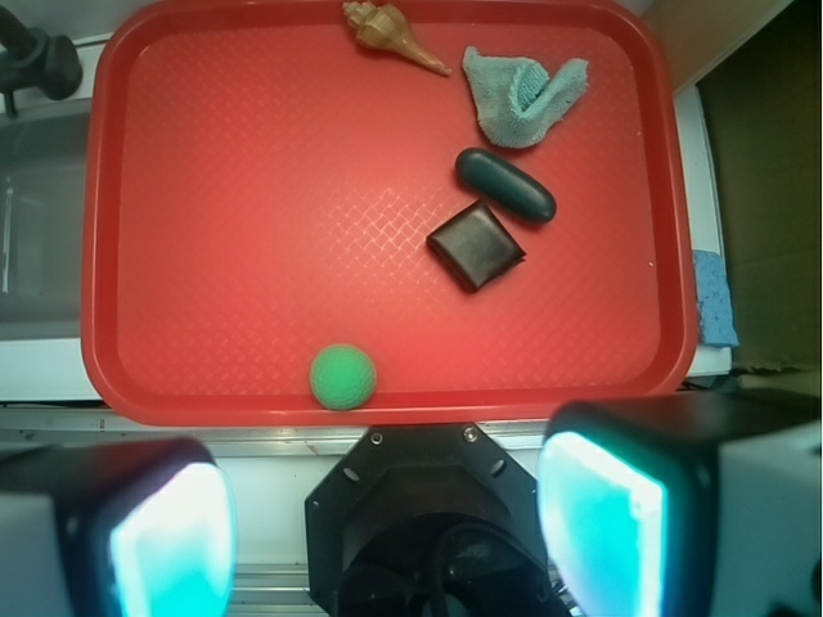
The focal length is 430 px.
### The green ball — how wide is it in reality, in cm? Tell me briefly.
That'd be about 4.0 centimeters.

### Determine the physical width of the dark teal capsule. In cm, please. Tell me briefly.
About 2.6 centimeters.

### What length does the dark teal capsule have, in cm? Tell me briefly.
It comes to about 7.1 centimeters.

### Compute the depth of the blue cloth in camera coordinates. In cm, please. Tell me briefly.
Around 25.3 centimeters.

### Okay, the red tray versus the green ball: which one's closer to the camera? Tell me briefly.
The green ball is closer.

